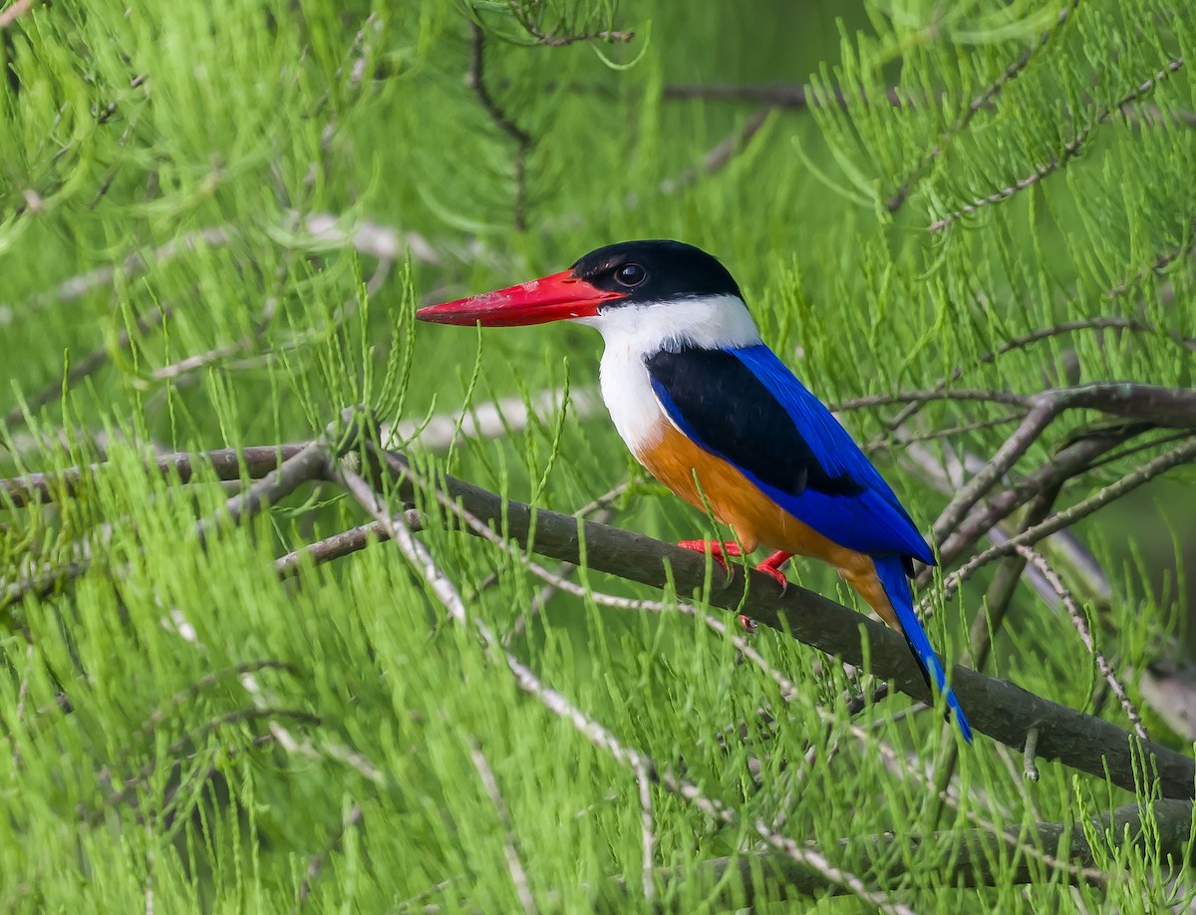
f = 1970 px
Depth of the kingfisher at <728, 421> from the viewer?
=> Depth: 28.5 inches.
